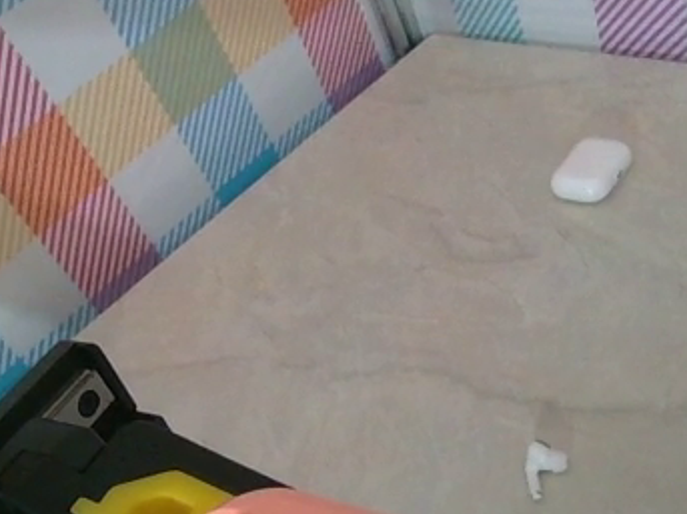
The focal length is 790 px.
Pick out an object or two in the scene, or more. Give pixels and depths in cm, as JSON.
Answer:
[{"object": "white bud", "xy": [543, 465], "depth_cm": 43.4}, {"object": "white case", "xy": [589, 169], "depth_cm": 58.7}]

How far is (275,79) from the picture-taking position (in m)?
0.852

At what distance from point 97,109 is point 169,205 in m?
0.125

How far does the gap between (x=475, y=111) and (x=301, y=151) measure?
17.9cm

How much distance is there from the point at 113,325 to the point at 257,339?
16.8cm

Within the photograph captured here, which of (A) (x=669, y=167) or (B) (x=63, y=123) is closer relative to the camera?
(A) (x=669, y=167)

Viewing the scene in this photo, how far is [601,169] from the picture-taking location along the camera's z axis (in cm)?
58.4

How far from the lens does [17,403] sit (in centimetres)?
15.5

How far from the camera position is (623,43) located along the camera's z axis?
0.725 m

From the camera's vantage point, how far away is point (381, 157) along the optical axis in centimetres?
74.2

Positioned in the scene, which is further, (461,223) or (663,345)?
(461,223)

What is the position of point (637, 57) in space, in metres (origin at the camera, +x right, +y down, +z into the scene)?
(0.259, -0.176, 0.723)

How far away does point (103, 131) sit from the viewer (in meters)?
0.739

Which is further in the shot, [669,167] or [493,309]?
[669,167]

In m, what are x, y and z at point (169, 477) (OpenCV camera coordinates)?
(-0.030, 0.038, 0.132)

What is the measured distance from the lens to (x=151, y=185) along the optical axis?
789 millimetres

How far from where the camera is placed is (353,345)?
1.873 ft

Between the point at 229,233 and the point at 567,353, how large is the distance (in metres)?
0.361
